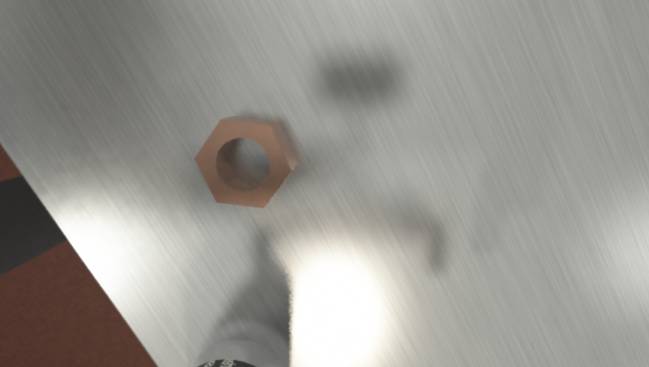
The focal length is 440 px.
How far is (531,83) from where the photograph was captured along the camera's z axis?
168 millimetres

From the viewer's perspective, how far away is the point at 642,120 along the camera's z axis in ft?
0.550

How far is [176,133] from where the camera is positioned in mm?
184

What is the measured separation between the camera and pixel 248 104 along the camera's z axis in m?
0.179

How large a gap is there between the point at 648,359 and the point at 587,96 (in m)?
0.126

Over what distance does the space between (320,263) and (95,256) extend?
99mm

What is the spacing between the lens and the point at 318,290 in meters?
0.195

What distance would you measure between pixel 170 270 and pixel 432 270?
11.6cm

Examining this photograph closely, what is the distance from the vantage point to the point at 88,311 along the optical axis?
1.112 m

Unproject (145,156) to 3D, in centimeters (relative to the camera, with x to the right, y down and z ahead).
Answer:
(-7.4, -1.1, 18.7)

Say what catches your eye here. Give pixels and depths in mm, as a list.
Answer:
- nut (226,175): 176 mm

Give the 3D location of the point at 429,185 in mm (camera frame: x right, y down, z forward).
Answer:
(44, 1, 180)

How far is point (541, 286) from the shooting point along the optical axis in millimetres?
186

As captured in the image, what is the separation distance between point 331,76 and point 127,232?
0.111 metres

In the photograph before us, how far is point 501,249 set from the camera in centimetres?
18.4
